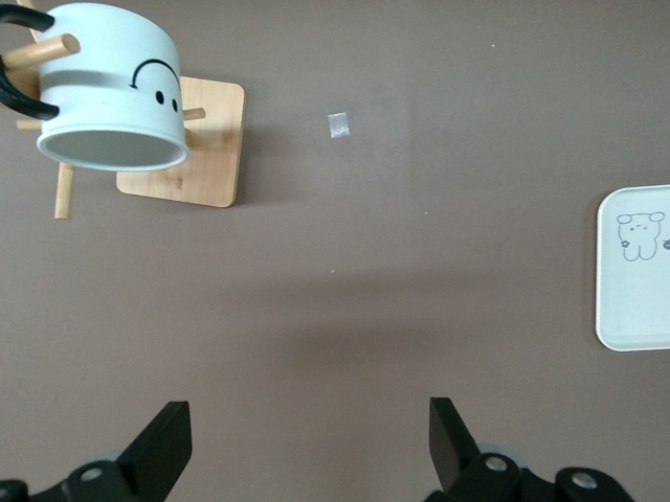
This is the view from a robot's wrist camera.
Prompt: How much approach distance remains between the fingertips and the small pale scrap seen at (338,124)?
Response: 384 millimetres.

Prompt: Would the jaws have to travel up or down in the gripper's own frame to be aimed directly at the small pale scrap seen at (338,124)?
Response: Up.

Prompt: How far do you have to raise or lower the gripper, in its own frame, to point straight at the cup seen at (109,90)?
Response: 158 millimetres up.

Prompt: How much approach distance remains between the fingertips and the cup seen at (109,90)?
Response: 102 millimetres.

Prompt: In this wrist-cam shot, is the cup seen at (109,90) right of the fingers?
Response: no

